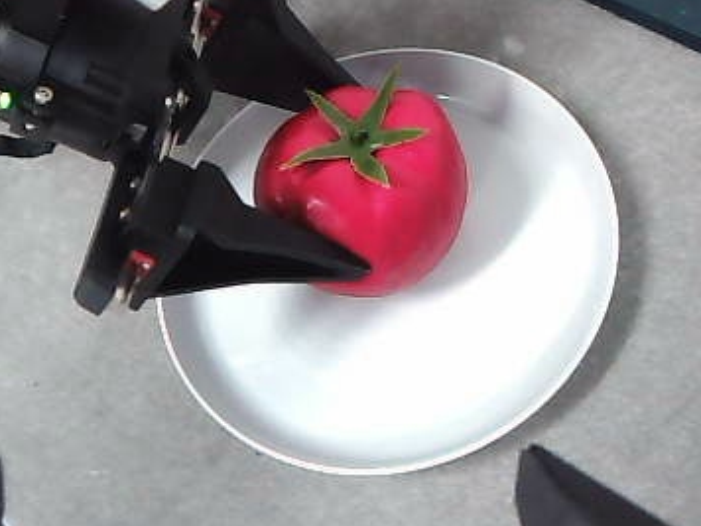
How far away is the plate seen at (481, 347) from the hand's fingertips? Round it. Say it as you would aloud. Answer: twenty-three centimetres
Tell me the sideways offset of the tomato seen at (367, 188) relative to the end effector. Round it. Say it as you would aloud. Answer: right by four centimetres
